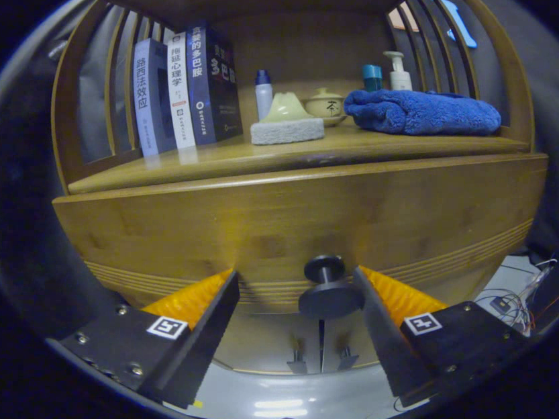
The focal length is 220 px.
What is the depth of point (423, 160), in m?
0.134
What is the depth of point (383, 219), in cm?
13.0
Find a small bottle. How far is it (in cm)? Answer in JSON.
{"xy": [263, 82], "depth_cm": 34.9}
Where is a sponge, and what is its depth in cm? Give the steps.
Pixel: (269, 132)
Endpoints: (251, 134), (323, 128)
Span in pixels = sqrt((323 - 251)^2 + (134 - 128)^2) = 72 px
Actual span: about 6.8 cm
Distance = focal length * actual span / span in pixels = 220 * 6.8 / 72 = 20.8 cm
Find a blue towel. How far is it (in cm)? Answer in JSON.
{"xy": [407, 112], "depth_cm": 17.9}
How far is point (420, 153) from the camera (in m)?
0.139
